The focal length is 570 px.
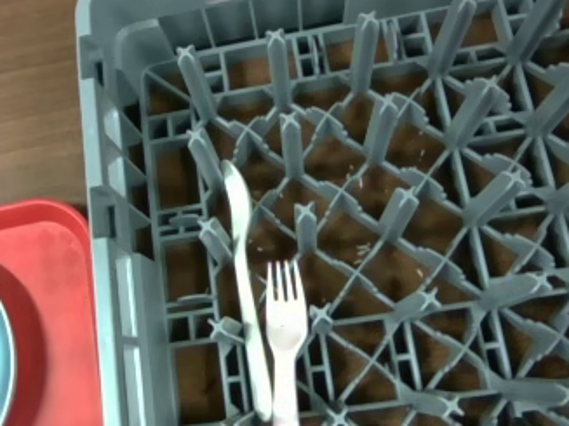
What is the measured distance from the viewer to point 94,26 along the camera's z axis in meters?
0.335

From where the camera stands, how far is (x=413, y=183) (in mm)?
376

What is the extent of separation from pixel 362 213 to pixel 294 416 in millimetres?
134

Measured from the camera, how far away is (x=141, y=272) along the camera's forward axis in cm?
32.6

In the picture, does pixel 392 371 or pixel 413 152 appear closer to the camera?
pixel 392 371

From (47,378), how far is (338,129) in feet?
0.850

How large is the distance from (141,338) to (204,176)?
0.115 m

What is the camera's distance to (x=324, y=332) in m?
0.354

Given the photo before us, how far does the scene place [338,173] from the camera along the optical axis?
1.292ft

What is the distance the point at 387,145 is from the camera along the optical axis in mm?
360

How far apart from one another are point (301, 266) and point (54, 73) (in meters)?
0.250

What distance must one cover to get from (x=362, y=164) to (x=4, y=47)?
0.997 ft

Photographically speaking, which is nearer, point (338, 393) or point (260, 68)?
point (338, 393)

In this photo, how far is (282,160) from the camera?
387mm

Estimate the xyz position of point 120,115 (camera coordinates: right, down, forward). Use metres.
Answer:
(-0.105, -0.062, 0.356)

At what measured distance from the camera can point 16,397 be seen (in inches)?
14.29

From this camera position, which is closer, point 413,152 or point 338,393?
point 338,393

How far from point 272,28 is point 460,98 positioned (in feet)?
0.456

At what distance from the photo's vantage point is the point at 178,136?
0.396m

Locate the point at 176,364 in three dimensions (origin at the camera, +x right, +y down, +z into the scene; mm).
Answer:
(-71, 99, 359)

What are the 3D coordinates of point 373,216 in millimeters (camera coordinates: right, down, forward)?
(58, 3, 382)
